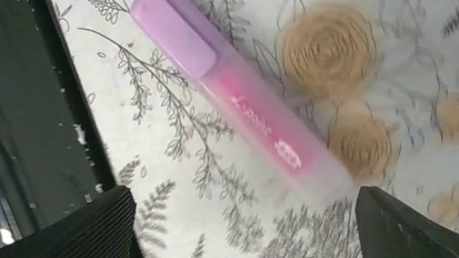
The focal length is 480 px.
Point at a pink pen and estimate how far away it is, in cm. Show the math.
Location: (176, 25)
Edges: (222, 114), (261, 78)
Apparent size = sqrt((261 - 222)**2 + (114 - 78)**2) = 53 px
Actual size ~ 2.2 cm
Distance = focal length * actual size / apparent size = 480 * 2.2 / 53 = 19.9 cm
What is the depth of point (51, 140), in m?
0.24
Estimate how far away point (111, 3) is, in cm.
21.6
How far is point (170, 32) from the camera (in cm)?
19.4
